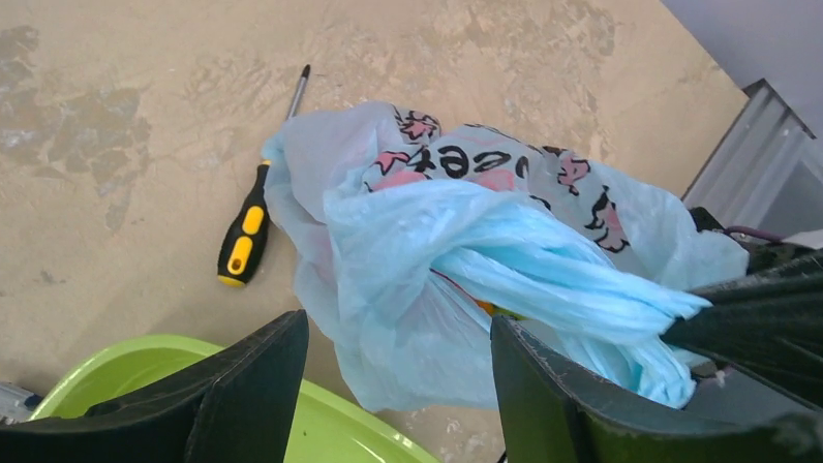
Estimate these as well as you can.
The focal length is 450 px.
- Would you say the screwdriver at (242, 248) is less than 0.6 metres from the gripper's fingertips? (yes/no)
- yes
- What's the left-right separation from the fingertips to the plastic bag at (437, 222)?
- right 0.014 metres
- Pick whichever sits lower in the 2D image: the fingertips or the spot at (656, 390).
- the spot at (656, 390)
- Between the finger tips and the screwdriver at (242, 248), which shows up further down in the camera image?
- the finger tips
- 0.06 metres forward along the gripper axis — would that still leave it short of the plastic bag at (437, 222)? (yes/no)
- no
